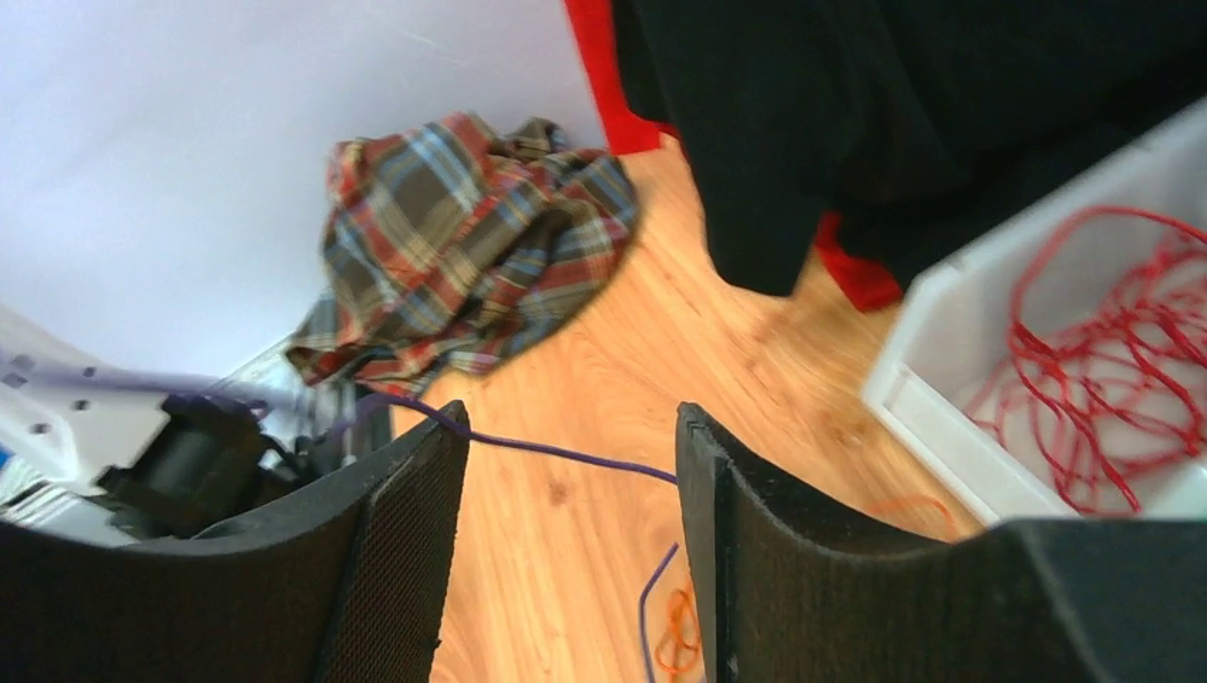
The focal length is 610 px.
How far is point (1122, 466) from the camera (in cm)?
24.6
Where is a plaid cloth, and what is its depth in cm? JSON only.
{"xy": [476, 238], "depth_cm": 46.3}
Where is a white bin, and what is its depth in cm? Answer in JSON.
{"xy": [944, 349], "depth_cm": 27.3}
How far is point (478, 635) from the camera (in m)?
0.337
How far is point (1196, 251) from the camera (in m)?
0.268
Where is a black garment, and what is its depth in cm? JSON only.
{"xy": [907, 113], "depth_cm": 23.7}
